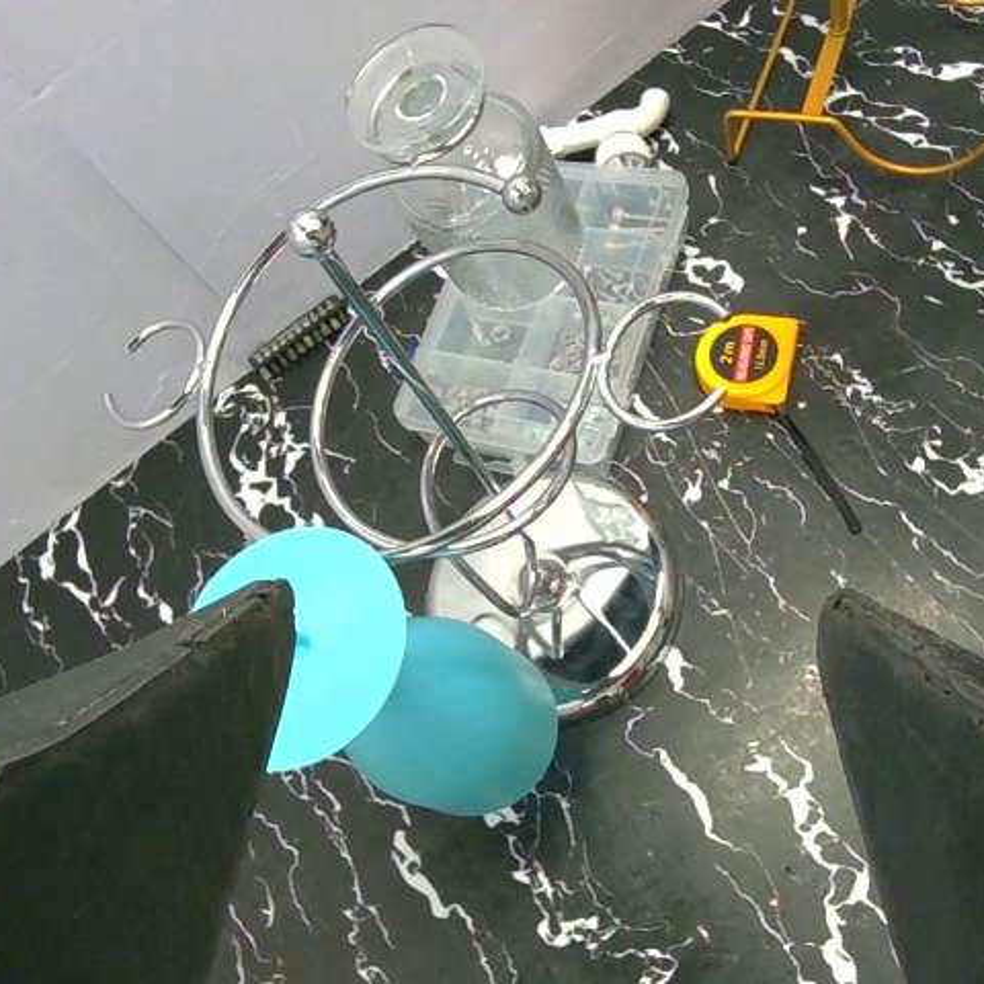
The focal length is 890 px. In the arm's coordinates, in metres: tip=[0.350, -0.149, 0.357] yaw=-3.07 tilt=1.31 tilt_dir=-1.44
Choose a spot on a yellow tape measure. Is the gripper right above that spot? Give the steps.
Yellow tape measure: at (747, 349)
Going straight down, the gripper lands at: (711, 805)
Error right in the picture ≈ 0.039 m
Error up in the picture ≈ 0.252 m
Picture right, in the arm's axes = (cos(yaw), sin(yaw)) = (cos(-3.07), sin(-3.07)) = (-0.997, -0.072)
Picture up, in the arm's axes = (-sin(yaw), cos(yaw)) = (0.072, -0.997)
Move = error right * picture right + error up * picture up = 0.039 * (-0.997, -0.072) + 0.252 * (0.072, -0.997) = (-0.021, -0.254) m
Target = tip + move = (0.350, -0.149) + (-0.021, -0.254) = (0.329, -0.403) m
Distance to move = sqrt((-0.021)^2 + (-0.254)^2) = 0.255 m
Lined up (within 0.02 m)? 0.255 >= 0.02, so no
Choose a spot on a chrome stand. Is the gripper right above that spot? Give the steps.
Chrome stand: at (554, 572)
Going straight down, the gripper lands at: (711, 805)
Error right in the picture ≈ -0.076 m
Error up in the picture ≈ 0.122 m
Picture right, in the arm's axes = (cos(yaw), sin(yaw)) = (cos(-3.07), sin(-3.07)) = (-0.997, -0.072)
Picture up, in the arm's axes = (-sin(yaw), cos(yaw)) = (0.072, -0.997)
Move = error right * picture right + error up * picture up = -0.076 * (-0.997, -0.072) + 0.122 * (0.072, -0.997) = (0.085, -0.116) m
Target = tip + move = (0.350, -0.149) + (0.085, -0.116) = (0.435, -0.265) m
Distance to move = sqrt(0.085^2 + (-0.116)^2) = 0.144 m
Lined up (within 0.02 m)? 0.144 >= 0.02, so no
